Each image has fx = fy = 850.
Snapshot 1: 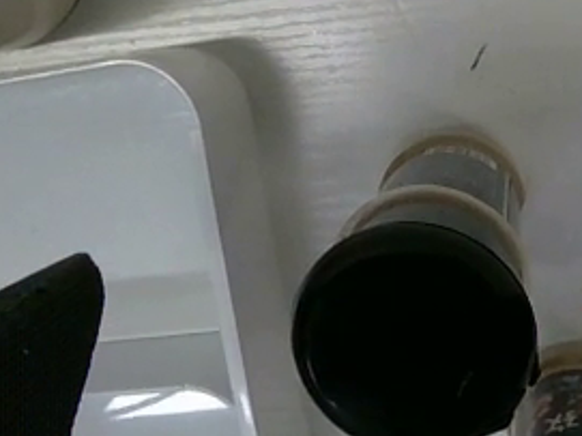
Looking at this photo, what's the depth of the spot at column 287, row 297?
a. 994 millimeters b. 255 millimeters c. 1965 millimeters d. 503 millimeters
b

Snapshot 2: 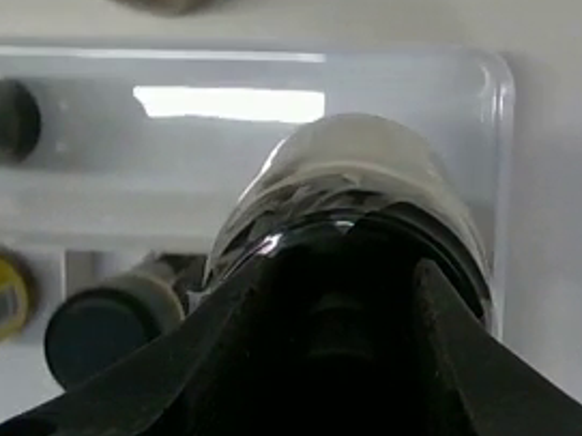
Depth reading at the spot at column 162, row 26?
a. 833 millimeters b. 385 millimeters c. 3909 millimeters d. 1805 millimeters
b

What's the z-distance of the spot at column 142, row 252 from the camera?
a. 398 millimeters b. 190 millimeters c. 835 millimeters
a

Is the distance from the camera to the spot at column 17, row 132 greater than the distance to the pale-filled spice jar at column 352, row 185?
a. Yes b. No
a

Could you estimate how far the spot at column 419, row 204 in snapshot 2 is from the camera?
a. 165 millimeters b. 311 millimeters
a

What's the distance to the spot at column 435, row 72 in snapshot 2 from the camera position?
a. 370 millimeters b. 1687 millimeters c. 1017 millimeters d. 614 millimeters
a

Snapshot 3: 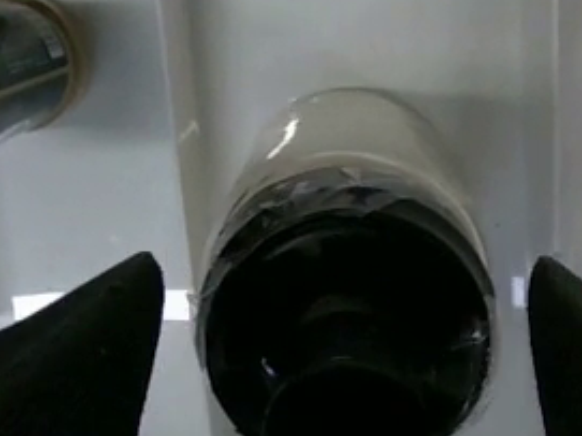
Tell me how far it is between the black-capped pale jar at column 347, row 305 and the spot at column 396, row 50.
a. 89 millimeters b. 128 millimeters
b

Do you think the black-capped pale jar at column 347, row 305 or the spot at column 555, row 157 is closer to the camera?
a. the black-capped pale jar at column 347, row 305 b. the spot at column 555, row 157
a

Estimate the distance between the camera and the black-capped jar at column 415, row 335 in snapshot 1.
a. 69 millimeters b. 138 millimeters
b

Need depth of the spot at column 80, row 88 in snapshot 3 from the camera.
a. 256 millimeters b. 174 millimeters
a

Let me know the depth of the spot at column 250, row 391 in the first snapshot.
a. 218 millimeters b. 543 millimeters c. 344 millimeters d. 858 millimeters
a

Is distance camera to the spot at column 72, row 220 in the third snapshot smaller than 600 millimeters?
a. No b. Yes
b

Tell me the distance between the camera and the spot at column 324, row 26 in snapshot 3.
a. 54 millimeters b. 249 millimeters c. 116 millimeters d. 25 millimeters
b

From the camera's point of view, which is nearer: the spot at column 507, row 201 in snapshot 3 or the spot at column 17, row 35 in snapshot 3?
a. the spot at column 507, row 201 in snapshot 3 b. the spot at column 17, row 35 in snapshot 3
b

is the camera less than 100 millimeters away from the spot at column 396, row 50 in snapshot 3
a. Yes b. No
b

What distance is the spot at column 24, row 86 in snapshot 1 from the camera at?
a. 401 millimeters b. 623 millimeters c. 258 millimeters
c

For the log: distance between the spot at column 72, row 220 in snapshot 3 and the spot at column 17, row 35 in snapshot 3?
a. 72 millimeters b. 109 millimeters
a

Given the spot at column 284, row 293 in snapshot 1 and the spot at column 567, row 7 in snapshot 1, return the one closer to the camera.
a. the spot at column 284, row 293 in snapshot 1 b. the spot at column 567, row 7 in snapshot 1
b

